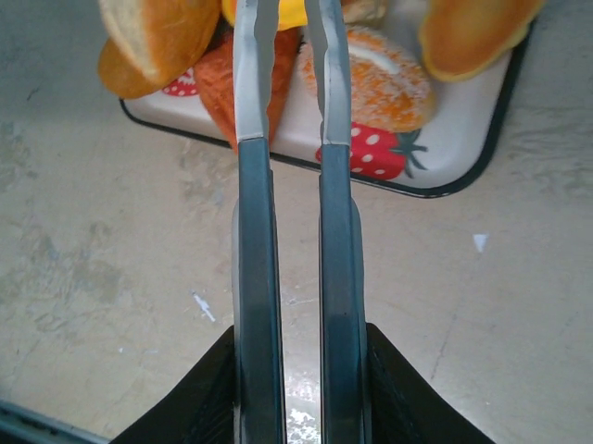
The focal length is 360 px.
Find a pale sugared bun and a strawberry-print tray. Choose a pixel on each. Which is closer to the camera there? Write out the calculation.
Pale sugared bun: at (394, 99), depth ~ 24.5 cm
Strawberry-print tray: at (433, 161), depth ~ 27.6 cm
Comparison: 24.5 < 27.6
Closer to the camera: pale sugared bun
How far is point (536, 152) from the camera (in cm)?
25.6
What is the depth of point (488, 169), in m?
0.266
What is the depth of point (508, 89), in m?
0.250
